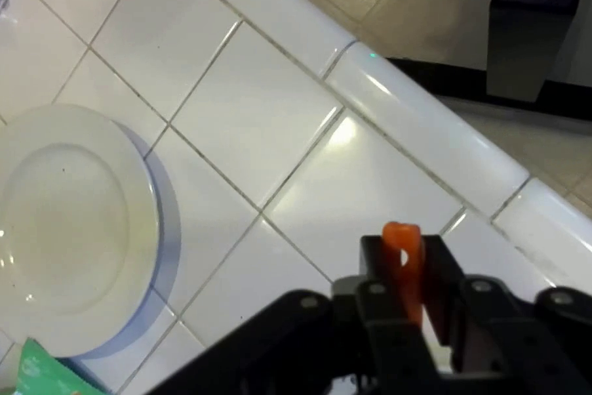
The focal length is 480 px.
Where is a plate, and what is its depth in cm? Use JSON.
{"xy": [61, 210], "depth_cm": 41.8}
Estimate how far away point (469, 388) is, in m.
0.093
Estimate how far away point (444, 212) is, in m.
0.330
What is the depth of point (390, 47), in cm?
137.6
